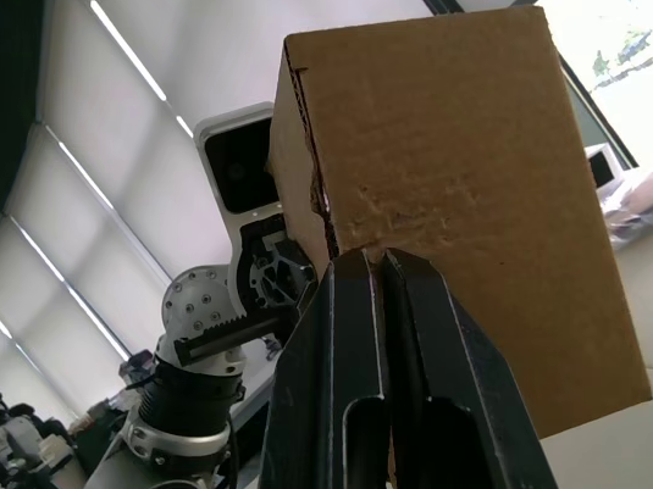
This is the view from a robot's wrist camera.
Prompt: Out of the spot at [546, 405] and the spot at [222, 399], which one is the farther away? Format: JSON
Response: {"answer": "spot at [222, 399]"}

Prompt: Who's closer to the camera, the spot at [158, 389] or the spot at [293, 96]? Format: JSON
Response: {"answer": "spot at [293, 96]"}

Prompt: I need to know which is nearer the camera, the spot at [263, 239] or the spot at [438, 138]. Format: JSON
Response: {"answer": "spot at [438, 138]"}

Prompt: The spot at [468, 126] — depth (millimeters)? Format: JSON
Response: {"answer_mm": 106}

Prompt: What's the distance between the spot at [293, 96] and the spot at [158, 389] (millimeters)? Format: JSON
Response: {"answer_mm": 233}

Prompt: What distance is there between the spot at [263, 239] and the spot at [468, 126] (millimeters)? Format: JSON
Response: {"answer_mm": 134}

